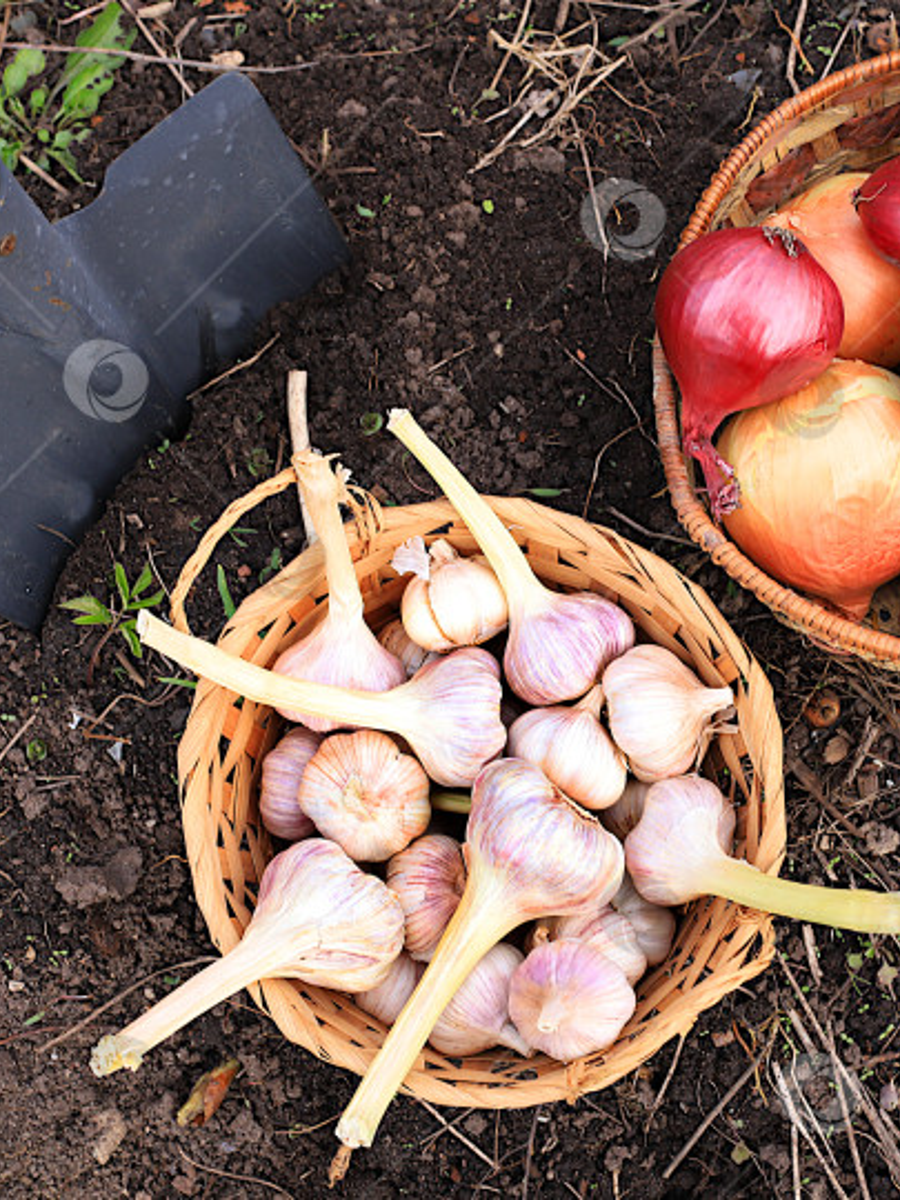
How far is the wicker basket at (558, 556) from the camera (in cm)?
80.9
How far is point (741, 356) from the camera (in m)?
0.795
